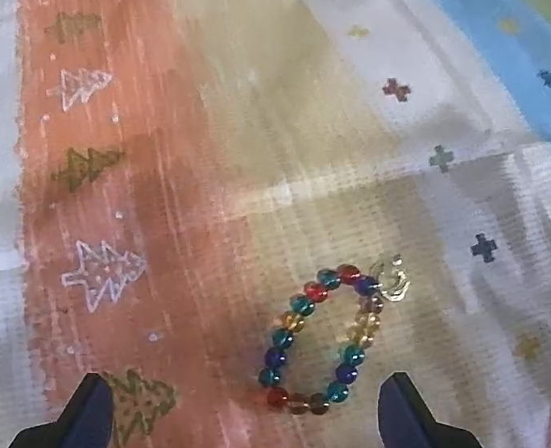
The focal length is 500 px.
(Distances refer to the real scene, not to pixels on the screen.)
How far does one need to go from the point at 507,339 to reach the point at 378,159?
0.391 feet

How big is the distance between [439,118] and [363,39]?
81 mm

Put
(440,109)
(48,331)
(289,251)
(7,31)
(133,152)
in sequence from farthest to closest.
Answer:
(7,31) > (440,109) > (133,152) > (289,251) > (48,331)

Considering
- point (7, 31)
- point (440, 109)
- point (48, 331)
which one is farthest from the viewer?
point (7, 31)

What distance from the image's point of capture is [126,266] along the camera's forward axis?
234mm

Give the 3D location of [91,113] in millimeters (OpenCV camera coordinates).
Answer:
(-110, -69, 281)

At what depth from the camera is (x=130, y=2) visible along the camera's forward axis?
33.8cm

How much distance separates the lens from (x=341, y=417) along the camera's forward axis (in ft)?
0.674

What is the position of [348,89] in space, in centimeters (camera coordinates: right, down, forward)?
(4.5, -8.3, 29.7)

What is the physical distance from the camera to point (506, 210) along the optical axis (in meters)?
0.260

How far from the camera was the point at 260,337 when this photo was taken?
22.2 cm

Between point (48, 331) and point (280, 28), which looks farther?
point (280, 28)

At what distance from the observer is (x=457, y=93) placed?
11.95 inches

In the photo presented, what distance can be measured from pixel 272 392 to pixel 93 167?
0.155 meters

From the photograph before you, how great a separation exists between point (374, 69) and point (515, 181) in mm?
114

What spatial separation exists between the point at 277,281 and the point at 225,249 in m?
0.031

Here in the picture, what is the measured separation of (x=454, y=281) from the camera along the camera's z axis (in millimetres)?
239

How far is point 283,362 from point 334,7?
0.854ft

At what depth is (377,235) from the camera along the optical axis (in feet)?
0.815

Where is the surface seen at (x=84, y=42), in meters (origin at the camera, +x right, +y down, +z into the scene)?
(-0.132, -0.130, 0.313)

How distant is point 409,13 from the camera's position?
34.7cm

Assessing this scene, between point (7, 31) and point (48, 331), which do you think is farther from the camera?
point (7, 31)

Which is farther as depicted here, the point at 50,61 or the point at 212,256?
the point at 50,61
